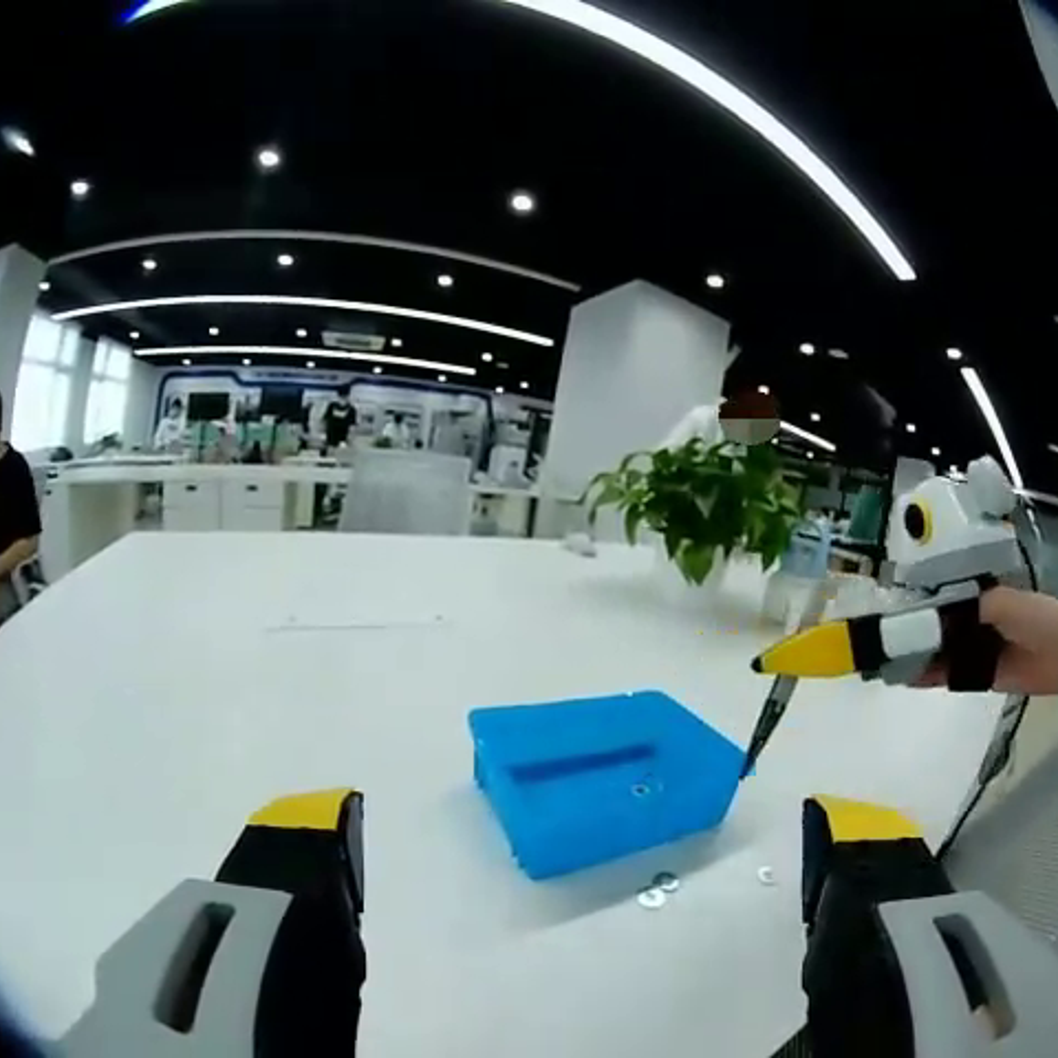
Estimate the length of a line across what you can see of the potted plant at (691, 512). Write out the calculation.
Real size ≈ 32.2 cm
Edges: (624, 529), (794, 488)
Size in the image = √((794 - 624)² + (529 - 488)²) = 175 px
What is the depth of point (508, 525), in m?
3.69
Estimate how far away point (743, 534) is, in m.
0.75
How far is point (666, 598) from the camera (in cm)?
87.3
